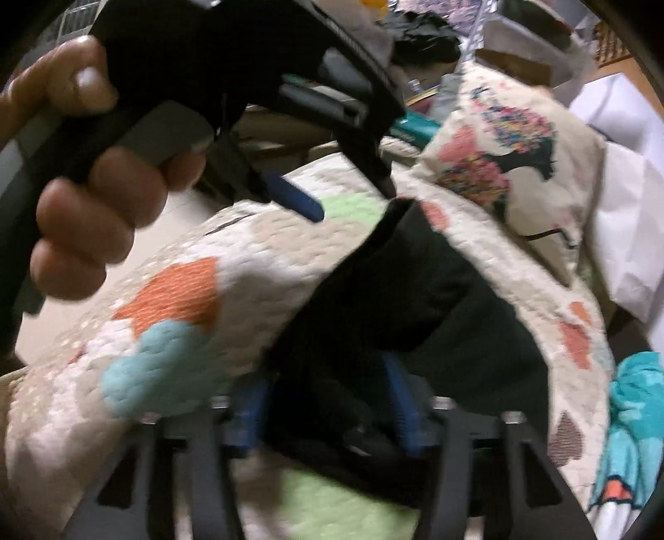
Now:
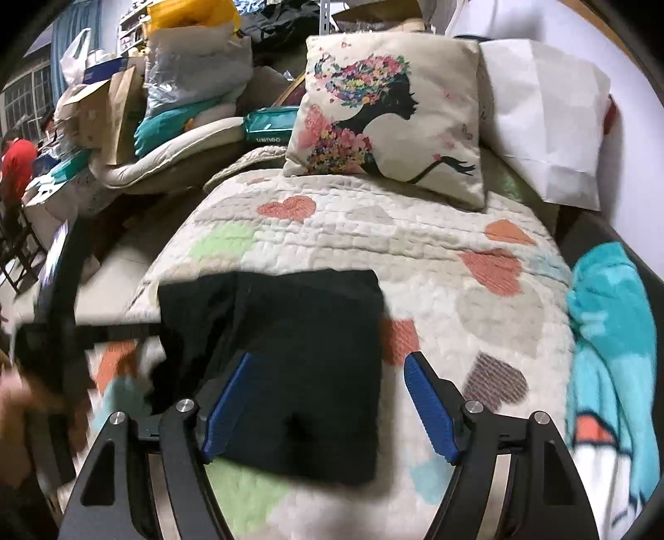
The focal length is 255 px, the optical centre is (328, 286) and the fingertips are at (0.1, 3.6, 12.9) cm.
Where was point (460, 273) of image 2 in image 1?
[556, 337]
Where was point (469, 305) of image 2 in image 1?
[560, 367]
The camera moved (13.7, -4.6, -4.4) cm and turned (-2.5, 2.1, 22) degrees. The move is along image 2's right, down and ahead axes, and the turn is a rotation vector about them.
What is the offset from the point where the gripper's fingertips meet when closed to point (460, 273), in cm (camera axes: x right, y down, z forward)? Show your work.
Same point in image 1: (556, 337)
Lens distortion: too large to triangulate
Depth ≈ 29.5 cm
Right of the camera ≈ 16.9 cm
Down from the camera ≈ -1.6 cm
Offset = (right, down, depth) - fingertips = (16.9, -1.6, 29.5) - (0.1, 3.6, 12.9) = (16.8, -5.2, 16.6) cm
Between the fingers? no
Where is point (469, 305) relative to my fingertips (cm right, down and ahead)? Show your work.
Same point in image 1: (560, 367)
Lens distortion: too large to triangulate
Depth ≈ 26.6 cm
Right of the camera ≈ 16.6 cm
Down from the camera ≈ 2.3 cm
Offset = (right, down, depth) - fingertips = (16.6, 2.3, 26.6) - (0.1, 3.6, 12.9) = (16.5, -1.3, 13.7) cm
Between the fingers? no
